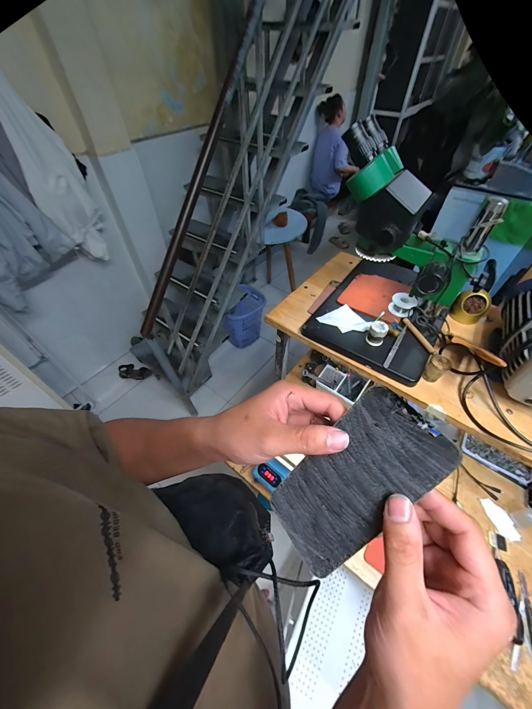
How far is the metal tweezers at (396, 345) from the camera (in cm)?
55.9
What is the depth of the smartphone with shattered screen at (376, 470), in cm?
21.6
